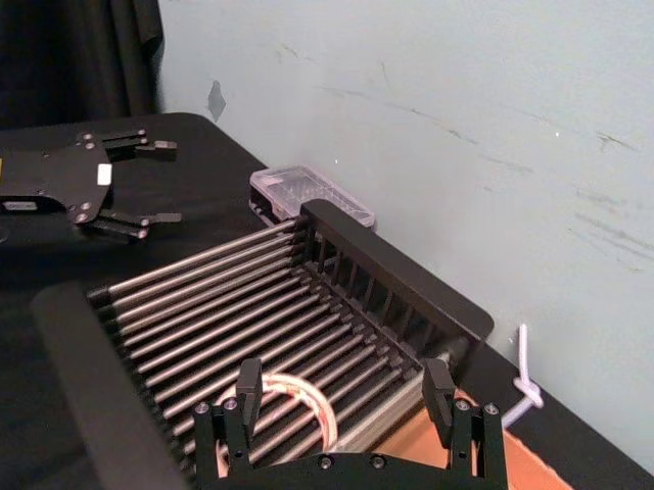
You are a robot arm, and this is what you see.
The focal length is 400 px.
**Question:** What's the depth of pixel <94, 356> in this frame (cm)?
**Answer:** The depth is 24.6cm.

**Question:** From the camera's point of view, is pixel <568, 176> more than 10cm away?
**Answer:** Yes.

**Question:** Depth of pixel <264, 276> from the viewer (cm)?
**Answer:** It's roughly 42.4cm from the lens.

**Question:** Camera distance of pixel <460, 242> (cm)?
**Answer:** It's 40.4cm away.

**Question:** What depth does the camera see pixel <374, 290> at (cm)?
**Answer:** Approximately 37.5cm.

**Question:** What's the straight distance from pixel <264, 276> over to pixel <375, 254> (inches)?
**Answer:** roughly 5.2in

